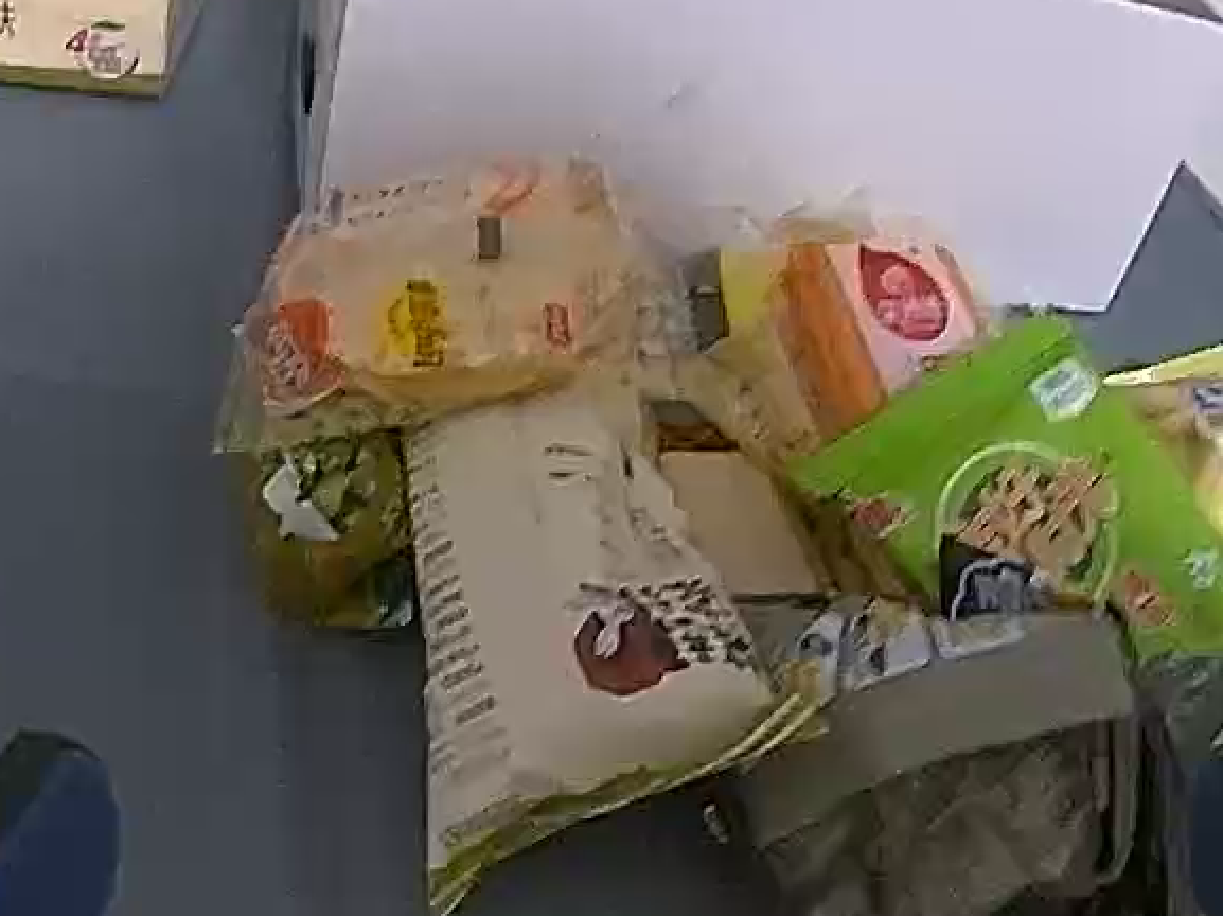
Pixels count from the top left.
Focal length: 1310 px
Seen from the camera, which direction should I sweep my arm to get from the grey-wrapped packet located at [942, 806] over to the orange-white packet located at [454, 308]: left or right? Left
If the photo is flipped horizontally, on which side of the grey-wrapped packet located at [942, 806] would the orange-white packet located at [454, 308] appear: right or left? Right
